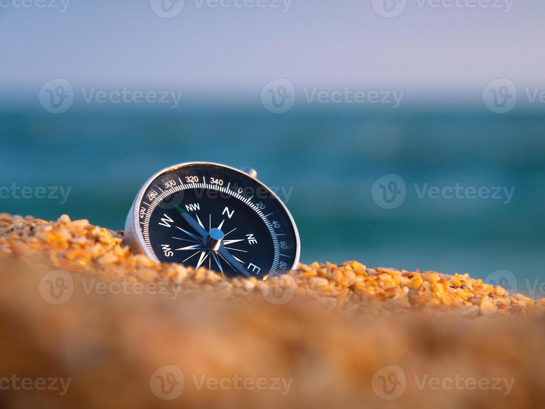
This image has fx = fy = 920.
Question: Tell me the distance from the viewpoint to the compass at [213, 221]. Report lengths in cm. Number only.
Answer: 25

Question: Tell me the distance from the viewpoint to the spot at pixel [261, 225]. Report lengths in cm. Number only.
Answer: 25

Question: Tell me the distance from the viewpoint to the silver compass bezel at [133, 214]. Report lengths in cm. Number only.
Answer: 23

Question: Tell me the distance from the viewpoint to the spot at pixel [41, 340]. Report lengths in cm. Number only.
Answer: 15

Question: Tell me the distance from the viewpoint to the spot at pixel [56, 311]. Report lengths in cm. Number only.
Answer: 15

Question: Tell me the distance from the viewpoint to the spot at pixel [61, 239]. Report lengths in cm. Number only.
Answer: 23

